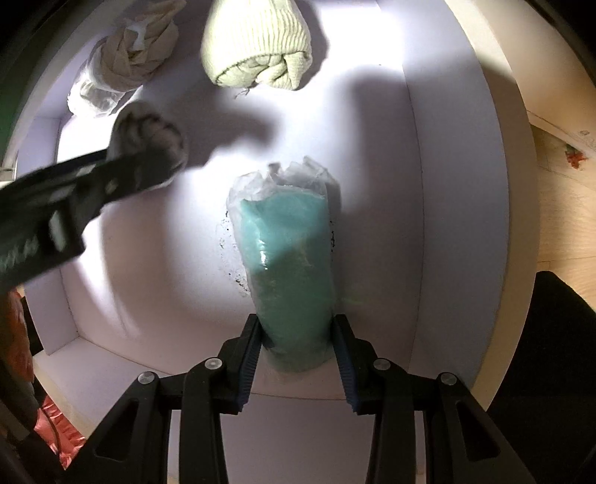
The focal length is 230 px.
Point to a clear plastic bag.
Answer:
(291, 253)

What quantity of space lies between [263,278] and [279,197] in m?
0.035

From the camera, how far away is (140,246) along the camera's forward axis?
0.446ft

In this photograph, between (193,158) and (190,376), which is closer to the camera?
(190,376)

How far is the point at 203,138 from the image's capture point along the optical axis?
4.56 inches

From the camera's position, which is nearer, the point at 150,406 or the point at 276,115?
the point at 150,406

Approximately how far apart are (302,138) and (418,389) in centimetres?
12.7

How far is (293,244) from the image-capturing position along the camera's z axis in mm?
95

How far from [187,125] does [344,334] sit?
14.9 centimetres

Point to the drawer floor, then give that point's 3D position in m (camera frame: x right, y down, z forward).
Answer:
(149, 279), at (-0.104, 0.017, 0.140)

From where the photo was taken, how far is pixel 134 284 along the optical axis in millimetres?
143

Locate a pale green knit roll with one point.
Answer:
(257, 41)

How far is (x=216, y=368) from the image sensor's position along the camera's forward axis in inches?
2.76

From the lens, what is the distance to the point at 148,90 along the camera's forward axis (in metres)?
0.111

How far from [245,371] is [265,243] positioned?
52 millimetres

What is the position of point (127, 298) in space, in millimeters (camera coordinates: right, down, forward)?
(-136, 34, 147)

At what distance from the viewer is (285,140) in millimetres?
112

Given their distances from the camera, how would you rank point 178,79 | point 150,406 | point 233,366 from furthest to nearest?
point 178,79 > point 233,366 > point 150,406

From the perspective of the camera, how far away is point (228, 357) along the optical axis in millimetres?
79

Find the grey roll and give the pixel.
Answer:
(149, 127)

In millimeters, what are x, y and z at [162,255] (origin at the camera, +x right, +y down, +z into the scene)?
(-88, 0, 134)
